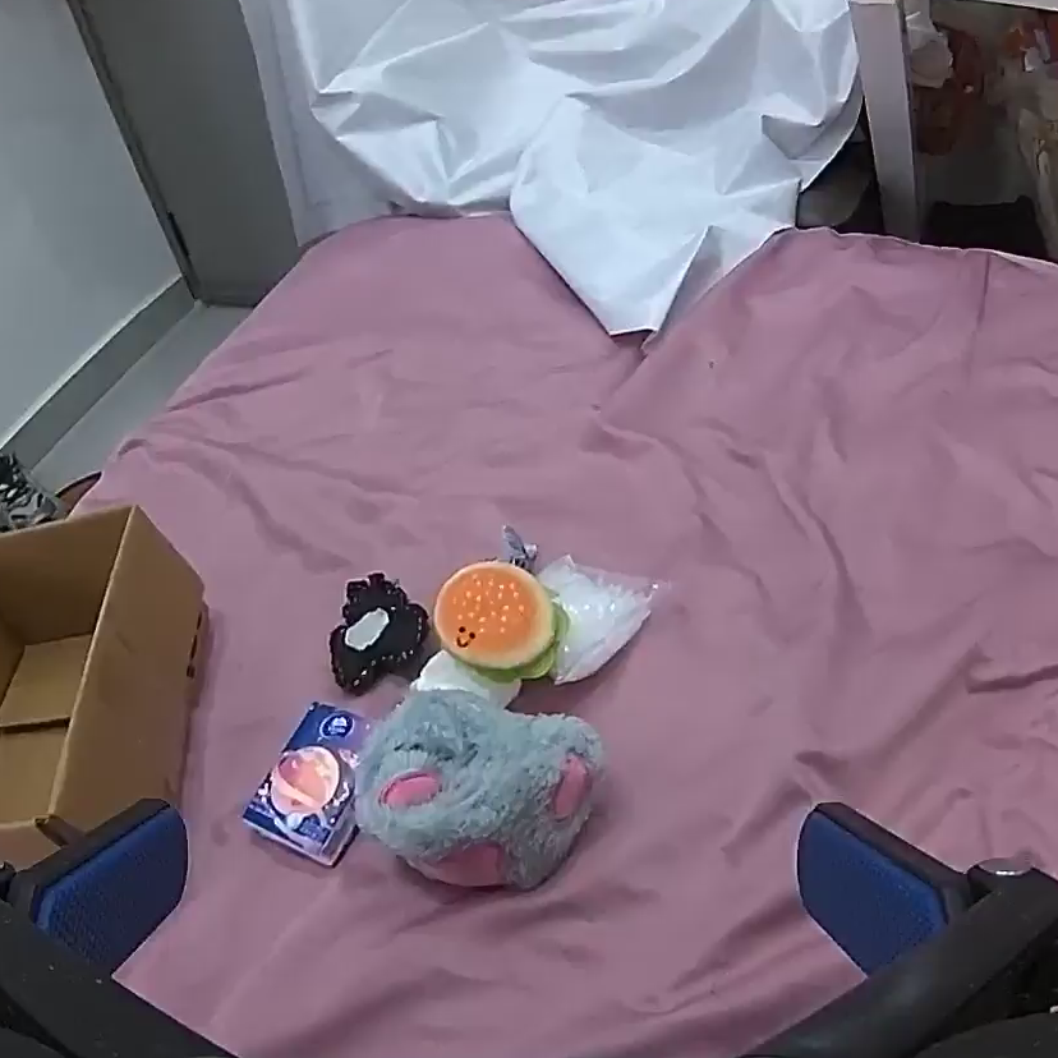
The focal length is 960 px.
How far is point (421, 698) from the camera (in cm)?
40.2
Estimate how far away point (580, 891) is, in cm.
38.2
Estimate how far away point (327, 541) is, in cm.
58.0
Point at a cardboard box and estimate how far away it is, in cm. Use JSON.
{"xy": [40, 695], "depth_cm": 55.1}
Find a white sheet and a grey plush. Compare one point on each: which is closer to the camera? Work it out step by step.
White sheet: at (473, 26), depth ≈ 86.9 cm
Grey plush: at (495, 759), depth ≈ 37.1 cm
Compare the depths: 37.1 < 86.9
Closer to the camera: grey plush
